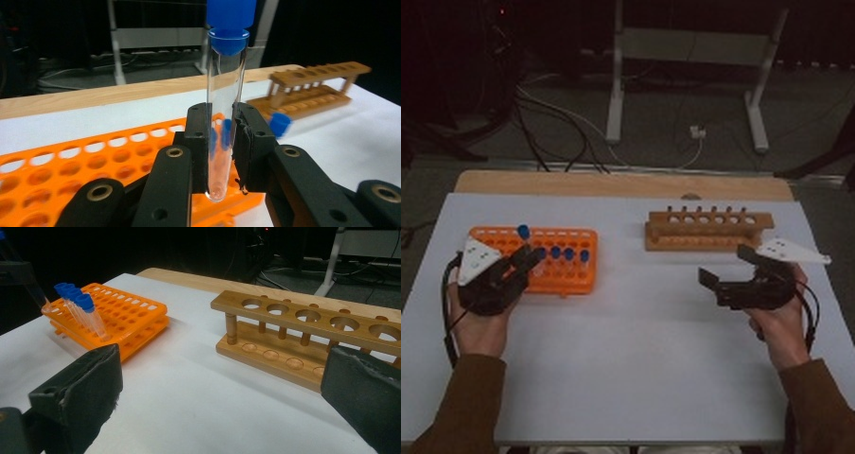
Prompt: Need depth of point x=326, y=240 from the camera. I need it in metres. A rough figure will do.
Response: 1.7 metres

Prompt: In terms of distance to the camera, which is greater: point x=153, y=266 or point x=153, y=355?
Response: Point x=153, y=266

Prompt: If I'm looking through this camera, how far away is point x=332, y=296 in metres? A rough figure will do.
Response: 1.4 metres

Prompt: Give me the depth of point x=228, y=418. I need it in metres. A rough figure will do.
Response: 0.2 metres

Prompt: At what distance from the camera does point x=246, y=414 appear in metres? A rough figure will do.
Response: 0.2 metres

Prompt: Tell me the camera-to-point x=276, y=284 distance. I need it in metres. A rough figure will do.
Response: 1.7 metres

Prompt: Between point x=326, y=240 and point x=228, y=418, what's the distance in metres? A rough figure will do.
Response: 2.1 metres

